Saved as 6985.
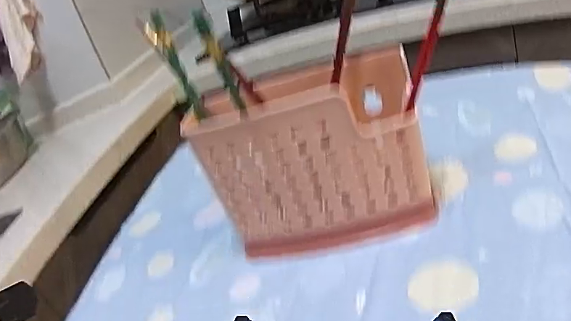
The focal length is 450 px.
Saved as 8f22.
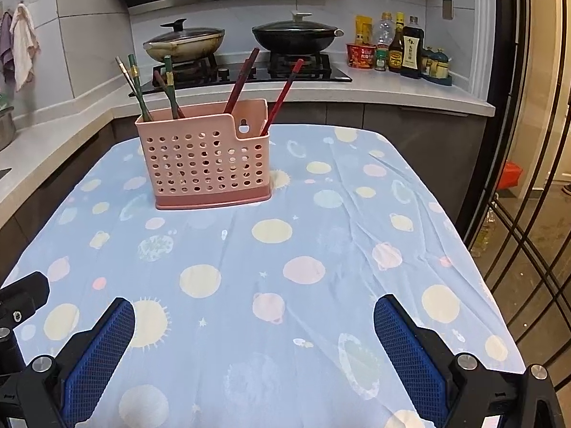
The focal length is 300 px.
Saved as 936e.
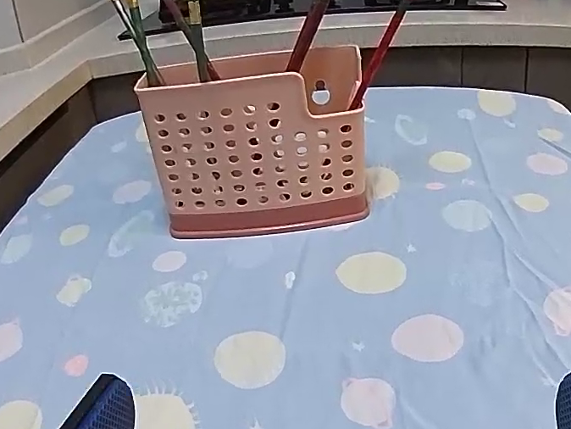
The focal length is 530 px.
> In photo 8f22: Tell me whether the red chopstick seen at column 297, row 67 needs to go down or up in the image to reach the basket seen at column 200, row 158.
Down
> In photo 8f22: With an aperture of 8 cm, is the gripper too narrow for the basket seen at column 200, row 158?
Yes
